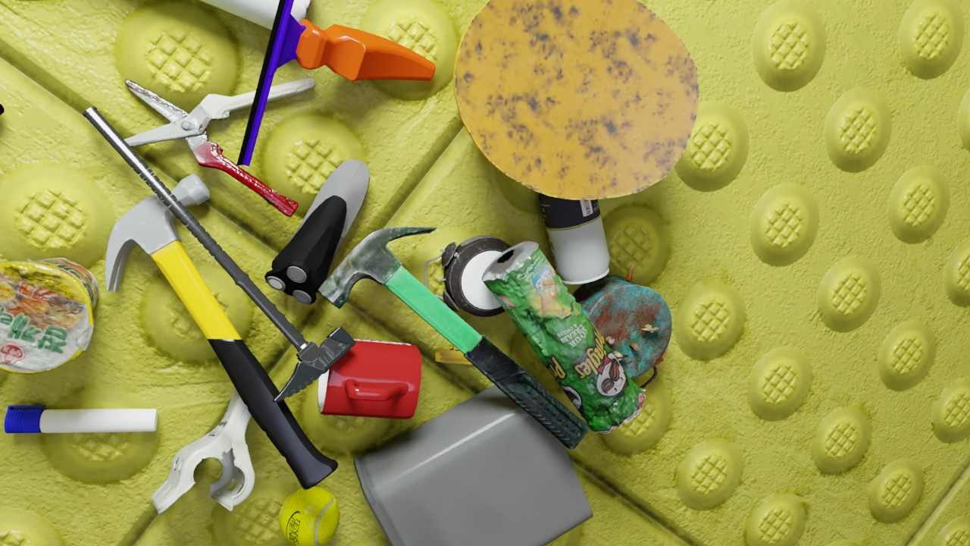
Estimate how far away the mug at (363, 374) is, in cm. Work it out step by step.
Edge pixels: (318, 379), (421, 379)
Actual size parallel to the image plane ≈ 10.9 cm
Size in the image = 421 − 318 = 103 px
Focal length ≈ 700 px
Distance = focal length × actual size ÷ size in the image = 700 × 10.9 ÷ 103 = 74.1 cm
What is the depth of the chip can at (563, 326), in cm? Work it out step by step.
Edge pixels: (504, 251), (628, 421)
Actual size parallel to the image plane ≈ 23.0 cm
Size in the image = √((628 − 504)² + (421 − 251)²) = 210 px
Distance = focal length × actual size ÷ size in the image = 700 × 23.0 ÷ 210 = 76.7 cm
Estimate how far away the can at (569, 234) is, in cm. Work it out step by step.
Edge pixels: (565, 199), (585, 284)
Actual size parallel to the image plane ≈ 10.0 cm
Size in the image = √((585 − 565)² + (284 − 199)²) = 87 px
Distance = focal length × actual size ÷ size in the image = 700 × 10.0 ÷ 87 = 80.5 cm
